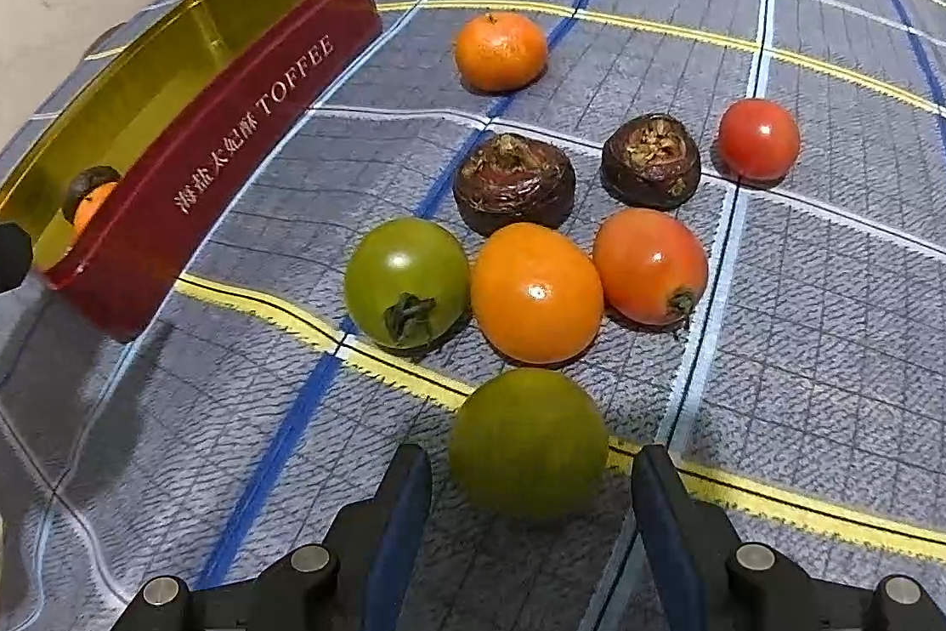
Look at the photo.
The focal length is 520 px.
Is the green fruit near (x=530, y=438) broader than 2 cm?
Yep.
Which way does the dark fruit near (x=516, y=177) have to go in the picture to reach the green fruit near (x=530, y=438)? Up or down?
Down.
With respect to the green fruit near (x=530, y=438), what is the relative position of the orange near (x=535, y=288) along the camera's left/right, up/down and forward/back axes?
0.1 cm right, 3.2 cm up, 2.3 cm forward.
